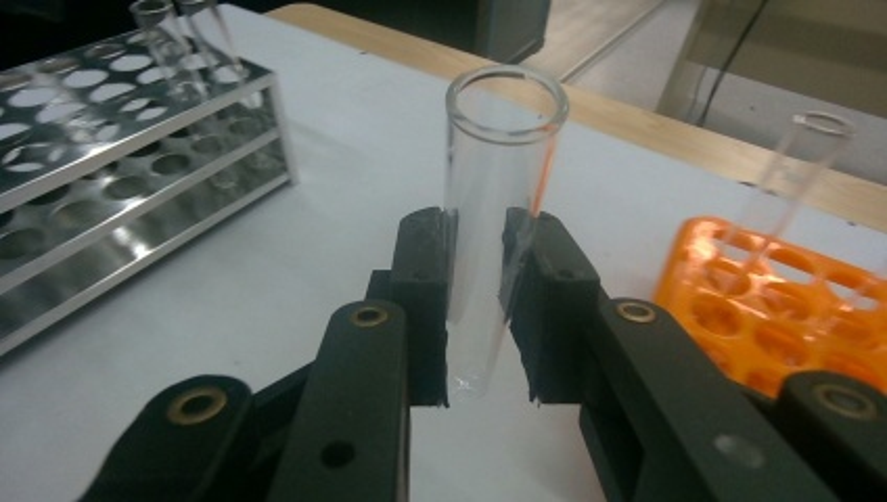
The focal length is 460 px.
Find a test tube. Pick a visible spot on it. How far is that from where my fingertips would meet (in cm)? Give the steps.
Where the fingertips would meet: pixel (479, 277), depth ≈ 11.2 cm
Test tube: pixel (810, 145), depth ≈ 14.0 cm
Ahead = object depth - fingertip depth = 14.0 - 11.2 = 2.8 cm
Right of the fingertips ≈ 10.5 cm
Down from the fingertips ≈ -3.9 cm
Distance = sqrt(ahead^2 + right^2 + down^2) = sqrt(2.8^2 + 10.5^2 + (-3.9)^2) = 11.5 cm
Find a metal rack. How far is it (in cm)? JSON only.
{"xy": [93, 203], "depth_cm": 20.4}
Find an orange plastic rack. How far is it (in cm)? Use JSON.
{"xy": [762, 312], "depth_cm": 17.1}
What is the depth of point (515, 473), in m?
0.174
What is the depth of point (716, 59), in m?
1.222
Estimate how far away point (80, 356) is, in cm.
20.0
